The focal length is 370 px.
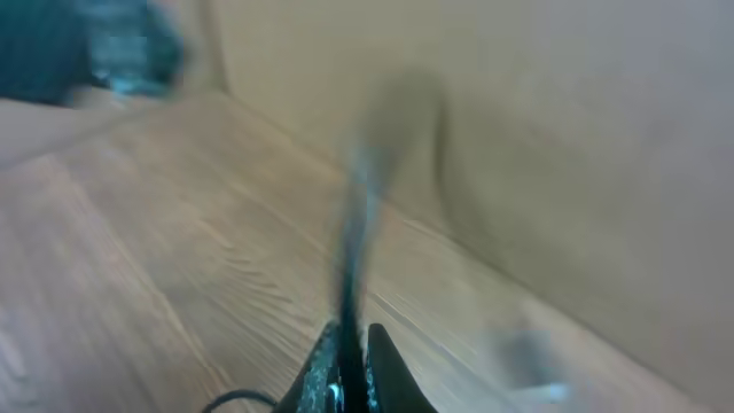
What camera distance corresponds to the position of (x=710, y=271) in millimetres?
372

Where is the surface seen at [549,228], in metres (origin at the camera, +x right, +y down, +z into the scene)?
(0.241, 0.031, 0.479)

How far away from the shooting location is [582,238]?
1.486 feet

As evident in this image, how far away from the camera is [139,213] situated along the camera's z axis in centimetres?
63.7

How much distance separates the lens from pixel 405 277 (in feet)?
1.85

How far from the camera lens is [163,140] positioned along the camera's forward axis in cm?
78.5

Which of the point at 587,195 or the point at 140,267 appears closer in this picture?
the point at 587,195

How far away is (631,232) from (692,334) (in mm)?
139

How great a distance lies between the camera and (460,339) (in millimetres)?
496

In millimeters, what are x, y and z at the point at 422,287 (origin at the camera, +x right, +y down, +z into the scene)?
(88, 122, 552)

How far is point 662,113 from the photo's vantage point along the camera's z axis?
1.100 ft

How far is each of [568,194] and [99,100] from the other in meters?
0.90

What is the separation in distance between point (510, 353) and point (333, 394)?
49.5 cm

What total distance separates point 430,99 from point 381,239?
0.775 feet

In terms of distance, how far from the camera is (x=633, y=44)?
1.063 feet

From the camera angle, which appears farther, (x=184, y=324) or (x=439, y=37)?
(x=184, y=324)

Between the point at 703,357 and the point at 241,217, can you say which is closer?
the point at 703,357

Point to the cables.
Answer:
(353, 247)
